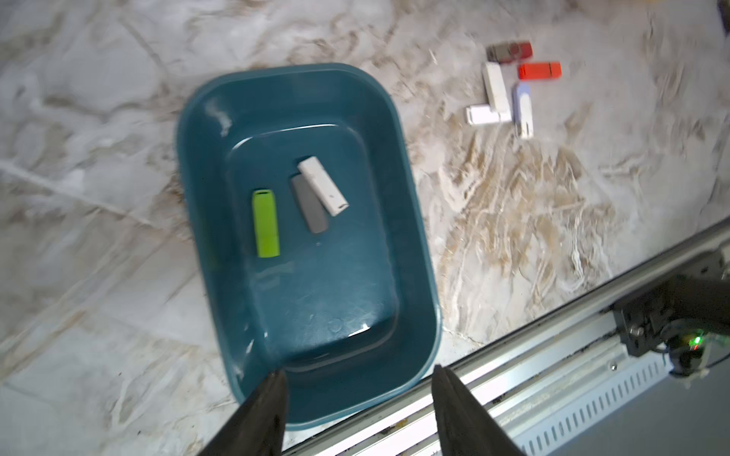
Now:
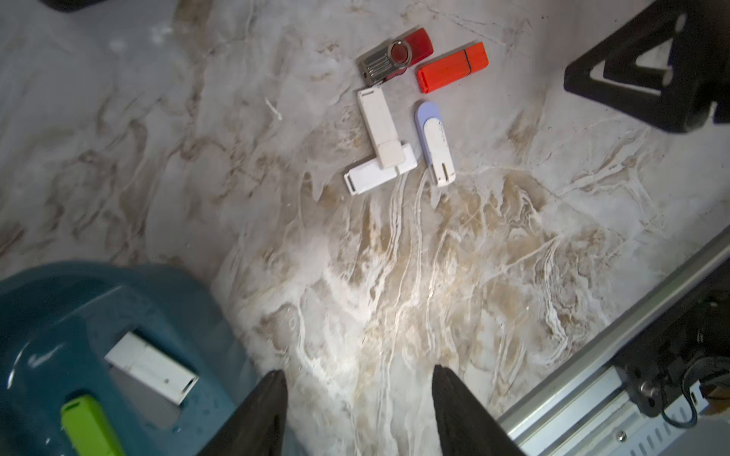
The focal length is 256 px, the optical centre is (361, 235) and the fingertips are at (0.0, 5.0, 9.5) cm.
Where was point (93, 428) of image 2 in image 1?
[271, 213]
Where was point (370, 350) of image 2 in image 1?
[455, 234]
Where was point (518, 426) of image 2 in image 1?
[541, 335]
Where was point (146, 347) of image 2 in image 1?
[322, 171]
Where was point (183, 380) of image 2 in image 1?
[340, 201]
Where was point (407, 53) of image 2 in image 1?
[518, 52]
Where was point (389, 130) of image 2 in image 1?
[502, 89]
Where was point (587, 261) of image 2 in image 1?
[602, 226]
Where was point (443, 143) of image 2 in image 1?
[529, 110]
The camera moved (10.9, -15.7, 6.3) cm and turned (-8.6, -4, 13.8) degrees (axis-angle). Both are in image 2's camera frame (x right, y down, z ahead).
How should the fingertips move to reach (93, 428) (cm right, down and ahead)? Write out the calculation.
In image 1: (271, 213)
Lens distortion: small
With the camera's turn undone = (271, 213) rotated by (8.6, 4, -13.8) degrees = (282, 195)
Disparity in y = 195 - 428 = -233 px
Pixels from centre = 195 - 235 = -40 px
Depth = (focal length × move down - pixels from centre × move ahead) / disparity = (256 × (-15.7) - (-40) × 6.3) / (-233) = (-4019.2 - (-252)) / (-233) = -3767.2 / (-233) = 16.2 cm
Right of the camera ≈ -17.1 cm
Down from the camera ≈ 11.5 cm
From the fingertips = (right, down, depth) - fingertips = (-17.1, 11.5, 16.2) - (0.0, 5.0, 9.5) = (-17.1, 6.5, 6.7) cm
Between the fingers? no
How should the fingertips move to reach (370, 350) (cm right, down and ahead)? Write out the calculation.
In image 1: (455, 234)
Lens distortion: small
With the camera's turn undone = (455, 234) rotated by (8.6, 4, -13.8) degrees = (470, 169)
Disparity in y = 169 - 350 = -181 px
Pixels from centre = 169 - 235 = -66 px
Depth = (focal length × move down - pixels from centre × move ahead) / disparity = (256 × (-15.7) - (-66) × 6.3) / (-181) = (-4019.2 - (-415.8)) / (-181) = -3603.4 / (-181) = 19.9 cm
Right of the camera ≈ 0.7 cm
Down from the camera ≈ 8.4 cm
From the fingertips = (right, down, depth) - fingertips = (0.7, 8.4, 19.9) - (0.0, 5.0, 9.5) = (0.7, 3.4, 10.4) cm
Between the fingers? no
